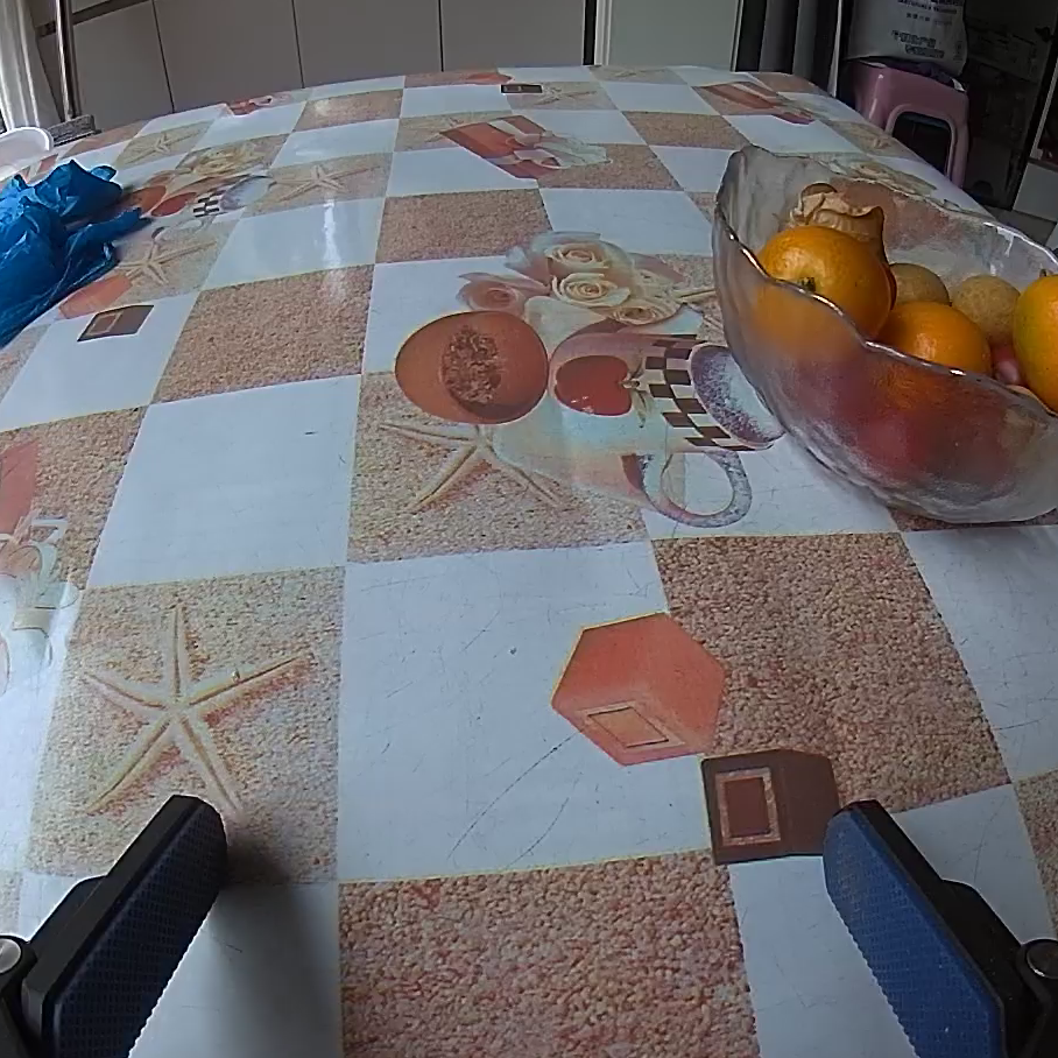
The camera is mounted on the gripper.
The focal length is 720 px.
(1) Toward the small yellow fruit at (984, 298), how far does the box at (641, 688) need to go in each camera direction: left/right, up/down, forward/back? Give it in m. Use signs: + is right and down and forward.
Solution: (0.112, -0.104, 0.034)
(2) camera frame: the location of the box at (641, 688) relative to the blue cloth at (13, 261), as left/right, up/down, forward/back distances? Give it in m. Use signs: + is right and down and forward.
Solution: (0.224, 0.150, -0.078)
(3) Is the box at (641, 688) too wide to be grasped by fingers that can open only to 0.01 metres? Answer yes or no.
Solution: yes
